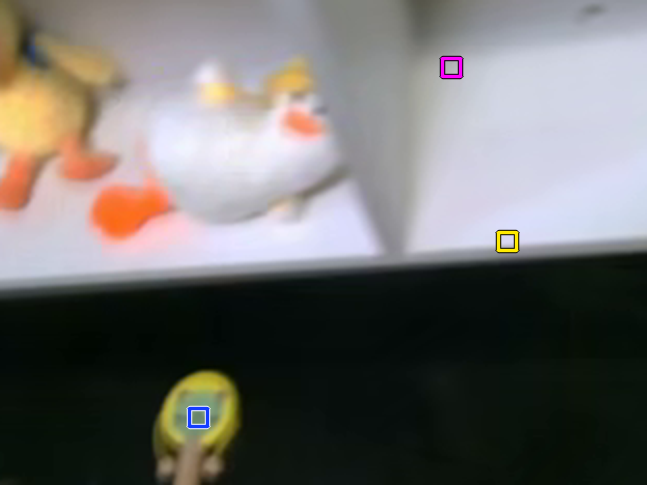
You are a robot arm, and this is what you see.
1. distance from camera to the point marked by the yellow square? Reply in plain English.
I'd say 13.8 inches.
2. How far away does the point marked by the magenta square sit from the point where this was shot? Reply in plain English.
It's roughly 16.7 inches from the lens.
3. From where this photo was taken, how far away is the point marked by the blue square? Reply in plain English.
I'd say 17.4 inches.
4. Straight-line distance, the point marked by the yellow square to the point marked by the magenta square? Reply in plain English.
Approximately 5.2 inches.
